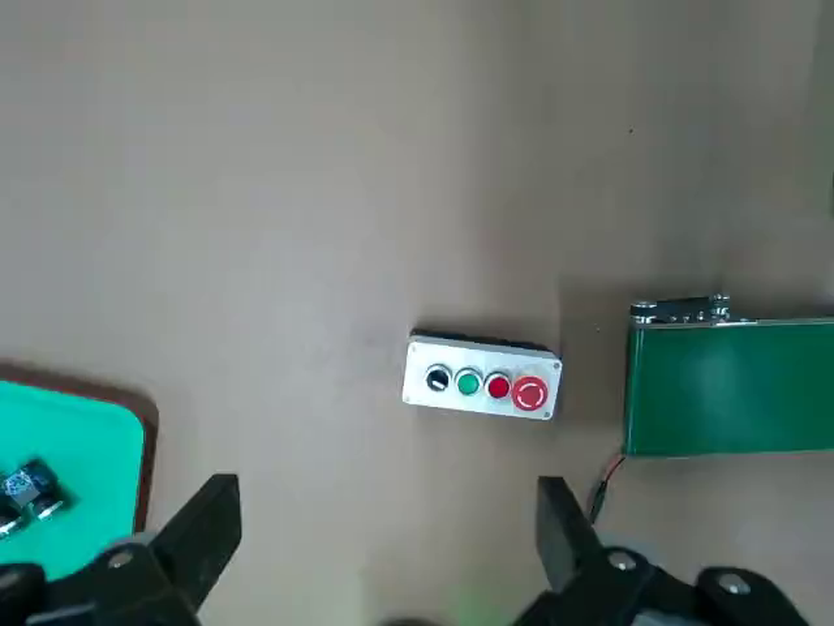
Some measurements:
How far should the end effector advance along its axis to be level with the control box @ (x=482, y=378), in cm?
39.6 cm.
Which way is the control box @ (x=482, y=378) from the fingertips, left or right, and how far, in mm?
Right 71 mm.
